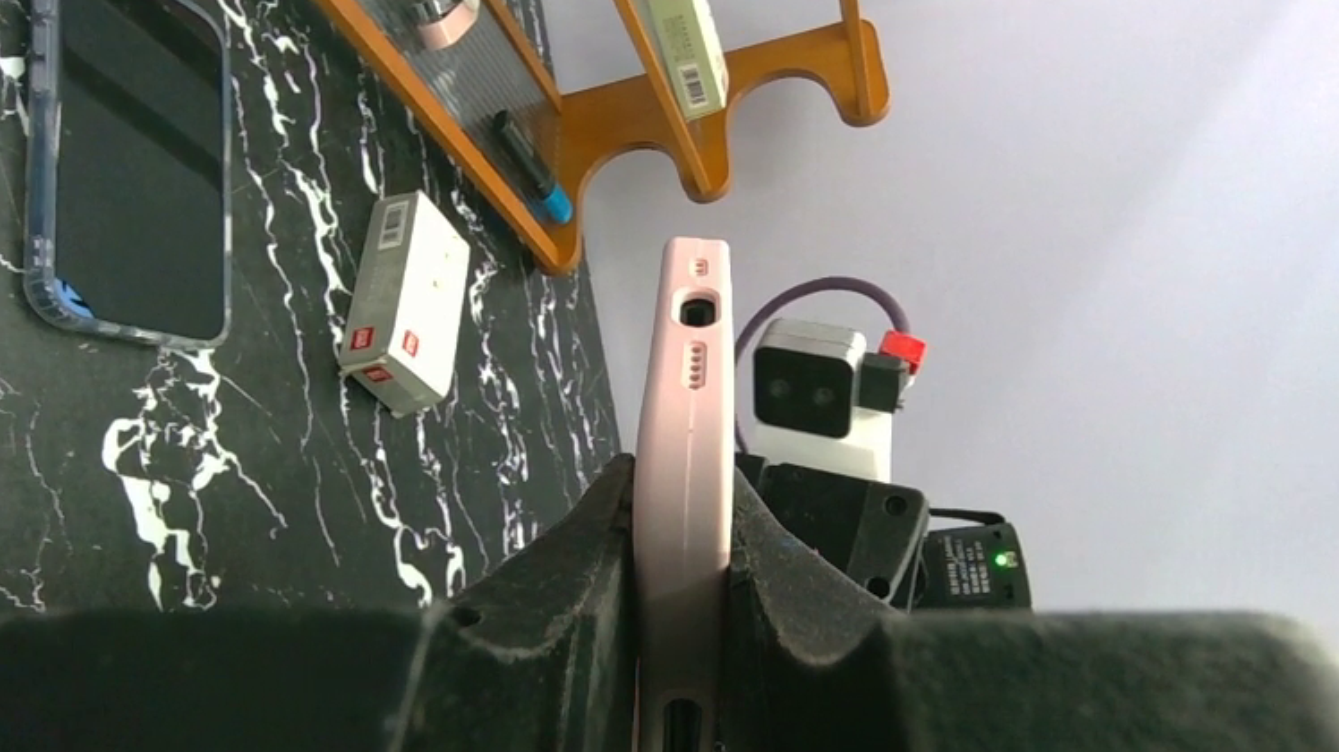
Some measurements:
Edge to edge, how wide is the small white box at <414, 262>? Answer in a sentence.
The width across the small white box at <414, 262> works out to 60 millimeters.

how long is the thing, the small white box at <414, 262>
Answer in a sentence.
A ruler laid along the small white box at <414, 262> would read about 119 millimeters.

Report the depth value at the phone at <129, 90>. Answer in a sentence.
The phone at <129, 90> sits 296 millimeters from the camera.

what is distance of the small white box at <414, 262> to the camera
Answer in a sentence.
The distance from the camera to the small white box at <414, 262> comes out to 425 millimeters.

